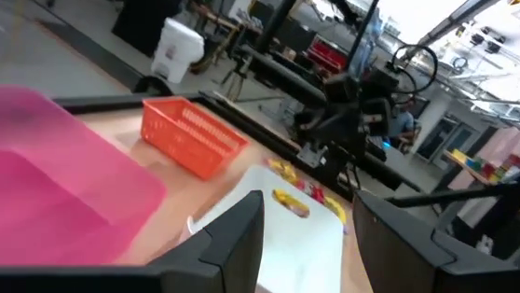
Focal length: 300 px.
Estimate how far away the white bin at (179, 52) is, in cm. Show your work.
Physical size: about 43.5 cm
Edge pixels: (159, 44), (193, 61)
Apparent size = sqrt((193 - 159)^2 + (61 - 44)^2) = 38 px
Depth = focal length * physical size / apparent size = 300 * 43.5 / 38 = 343.4 cm
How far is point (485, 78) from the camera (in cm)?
415.9
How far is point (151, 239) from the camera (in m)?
0.305
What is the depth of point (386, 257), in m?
0.079
